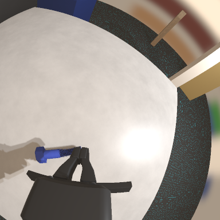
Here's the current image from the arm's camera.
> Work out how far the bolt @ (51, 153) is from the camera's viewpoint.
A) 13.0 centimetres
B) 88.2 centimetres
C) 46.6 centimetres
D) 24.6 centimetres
A) 13.0 centimetres
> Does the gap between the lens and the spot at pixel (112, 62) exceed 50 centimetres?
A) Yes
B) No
B) No
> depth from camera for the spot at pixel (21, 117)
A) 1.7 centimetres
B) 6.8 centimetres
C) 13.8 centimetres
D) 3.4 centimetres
C) 13.8 centimetres
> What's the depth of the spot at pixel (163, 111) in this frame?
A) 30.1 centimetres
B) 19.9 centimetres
A) 30.1 centimetres
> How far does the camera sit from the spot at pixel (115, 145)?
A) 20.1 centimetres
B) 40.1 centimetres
A) 20.1 centimetres
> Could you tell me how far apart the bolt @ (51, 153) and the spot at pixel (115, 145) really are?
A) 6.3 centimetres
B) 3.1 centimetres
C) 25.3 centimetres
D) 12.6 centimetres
D) 12.6 centimetres
